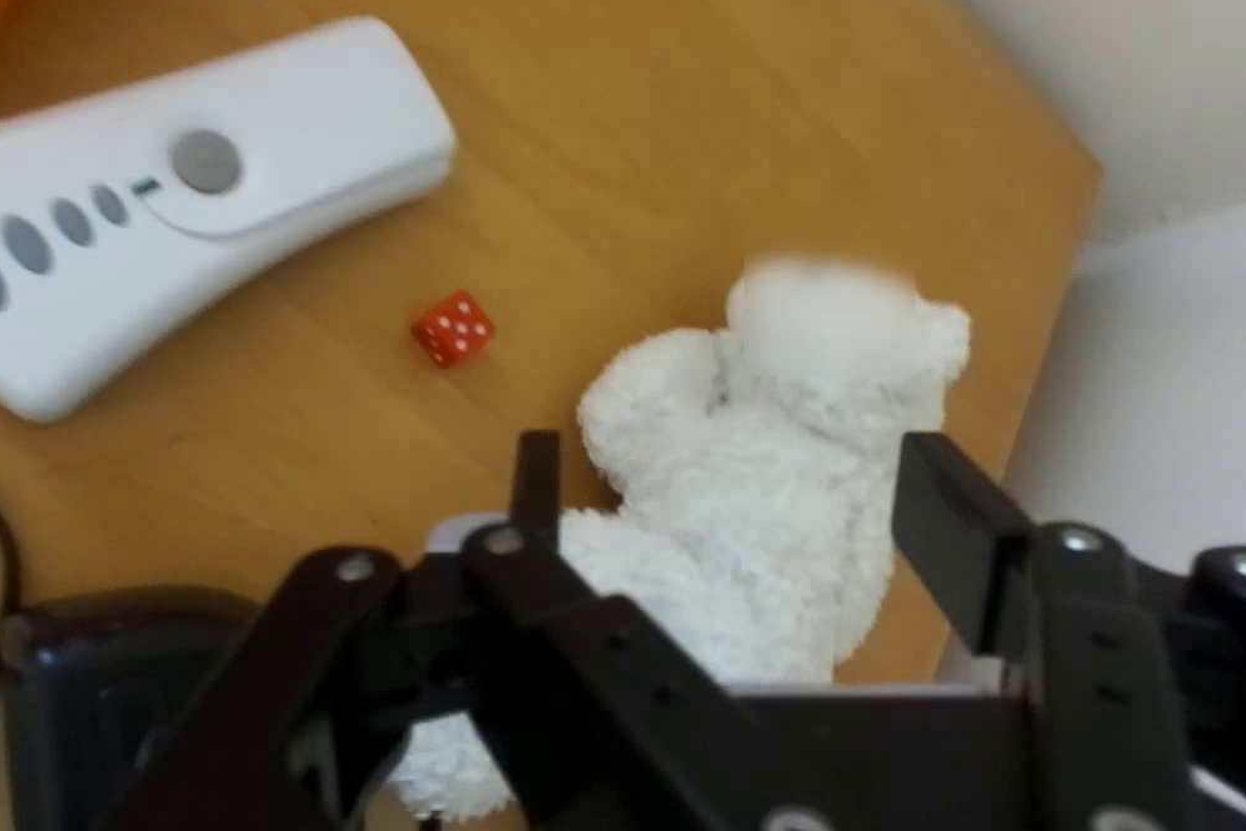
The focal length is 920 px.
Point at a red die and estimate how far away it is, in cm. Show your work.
Pixel: (452, 329)
Opposite edges: (426, 352), (482, 310)
Apparent span = sqrt((482 - 426)**2 + (352 - 310)**2) = 70 px
Physical span ~ 1.9 cm
Distance from the camera = focal length * physical span / apparent span = 920 * 1.9 / 70 = 25.0 cm
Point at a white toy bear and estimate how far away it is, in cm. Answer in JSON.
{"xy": [776, 506], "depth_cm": 24.1}
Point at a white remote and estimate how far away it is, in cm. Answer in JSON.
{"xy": [161, 203], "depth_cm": 20.2}
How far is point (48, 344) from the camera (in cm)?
19.0
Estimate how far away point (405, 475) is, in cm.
25.1
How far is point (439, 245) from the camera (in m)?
0.27
